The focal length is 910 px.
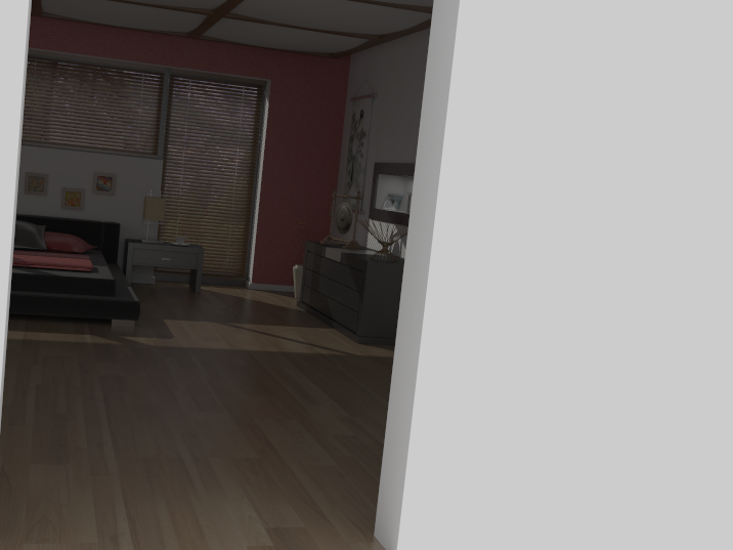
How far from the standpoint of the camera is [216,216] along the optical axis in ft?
29.8

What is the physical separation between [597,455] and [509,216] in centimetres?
86

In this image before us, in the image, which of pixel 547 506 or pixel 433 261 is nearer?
pixel 433 261

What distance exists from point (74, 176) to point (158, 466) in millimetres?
5514

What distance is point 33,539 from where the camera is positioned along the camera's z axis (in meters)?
2.66

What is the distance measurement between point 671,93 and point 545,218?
584 millimetres

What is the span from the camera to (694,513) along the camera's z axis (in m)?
3.19

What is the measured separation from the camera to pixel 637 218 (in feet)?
9.75

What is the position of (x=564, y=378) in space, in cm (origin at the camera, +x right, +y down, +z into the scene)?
(63, 33, 296)

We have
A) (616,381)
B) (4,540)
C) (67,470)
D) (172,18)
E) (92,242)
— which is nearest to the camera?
(4,540)

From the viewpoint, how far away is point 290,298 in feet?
28.7

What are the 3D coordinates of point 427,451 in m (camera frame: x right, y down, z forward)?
(0.19, 0.54, 2.83)

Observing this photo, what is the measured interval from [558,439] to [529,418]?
0.43 feet

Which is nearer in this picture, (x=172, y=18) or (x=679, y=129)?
(x=679, y=129)

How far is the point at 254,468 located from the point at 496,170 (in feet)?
5.14

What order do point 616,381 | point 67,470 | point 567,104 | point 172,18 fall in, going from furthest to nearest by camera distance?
point 172,18
point 67,470
point 616,381
point 567,104

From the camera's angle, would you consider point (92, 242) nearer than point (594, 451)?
No

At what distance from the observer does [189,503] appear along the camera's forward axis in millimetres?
3107

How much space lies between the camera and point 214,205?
909cm

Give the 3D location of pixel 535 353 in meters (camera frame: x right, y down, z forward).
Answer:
(0.53, 0.25, 2.91)

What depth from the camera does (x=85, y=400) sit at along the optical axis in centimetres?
424

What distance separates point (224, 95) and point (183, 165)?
81 centimetres

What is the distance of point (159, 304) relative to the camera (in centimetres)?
744
